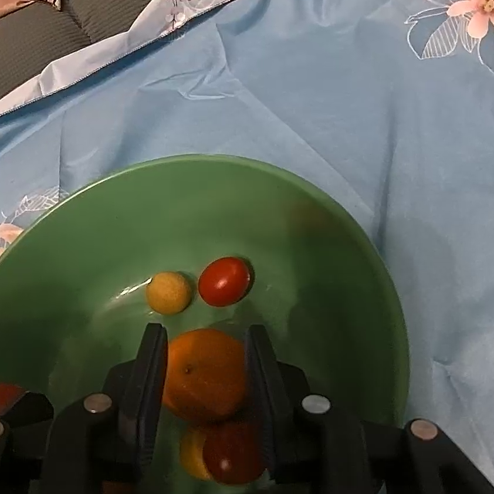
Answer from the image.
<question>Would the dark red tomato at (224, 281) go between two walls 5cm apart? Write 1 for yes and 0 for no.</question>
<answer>1</answer>
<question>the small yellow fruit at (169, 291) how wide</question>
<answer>Around 2.8cm.</answer>
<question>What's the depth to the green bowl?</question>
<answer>Around 21.2cm.</answer>
